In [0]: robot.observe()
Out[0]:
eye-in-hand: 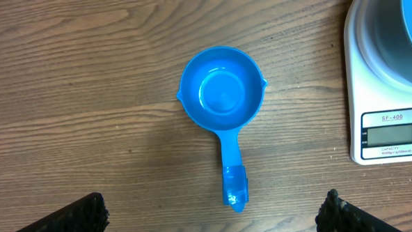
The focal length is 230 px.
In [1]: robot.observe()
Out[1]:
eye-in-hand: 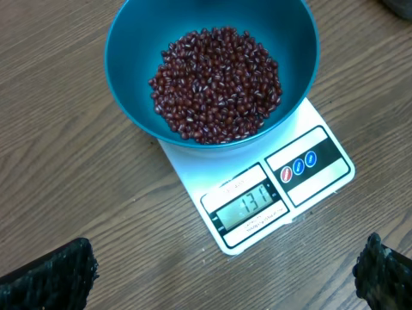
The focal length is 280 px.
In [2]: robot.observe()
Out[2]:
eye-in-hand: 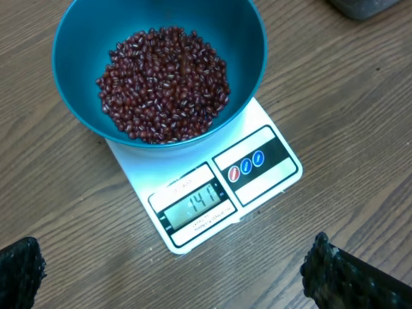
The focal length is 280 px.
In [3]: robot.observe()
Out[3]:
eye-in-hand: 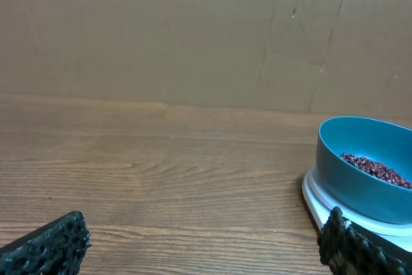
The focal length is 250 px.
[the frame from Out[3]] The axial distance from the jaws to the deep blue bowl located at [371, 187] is 0.132 metres.
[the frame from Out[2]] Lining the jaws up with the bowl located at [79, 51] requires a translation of 0.087 metres left and 0.046 metres up.
